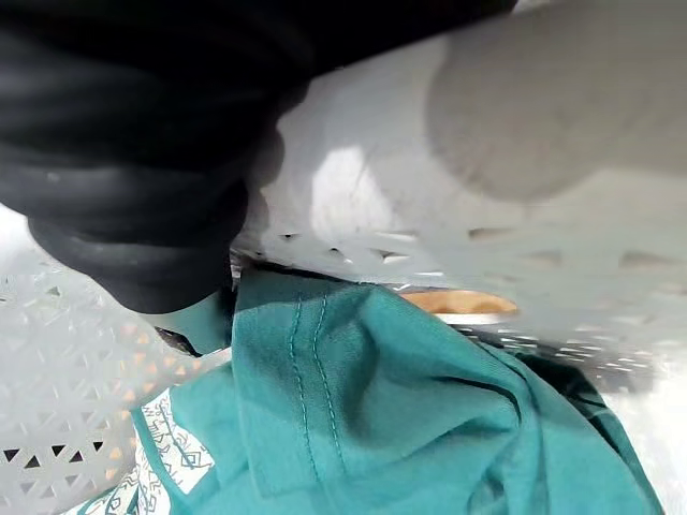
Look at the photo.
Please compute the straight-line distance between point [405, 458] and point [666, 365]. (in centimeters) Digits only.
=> 9.1
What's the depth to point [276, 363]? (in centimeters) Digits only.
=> 8.3
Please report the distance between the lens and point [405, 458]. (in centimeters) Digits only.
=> 9.6
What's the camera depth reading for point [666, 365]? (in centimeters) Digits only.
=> 10.3
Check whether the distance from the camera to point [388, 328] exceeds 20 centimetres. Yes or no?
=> no
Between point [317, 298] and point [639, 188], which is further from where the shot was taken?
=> point [317, 298]
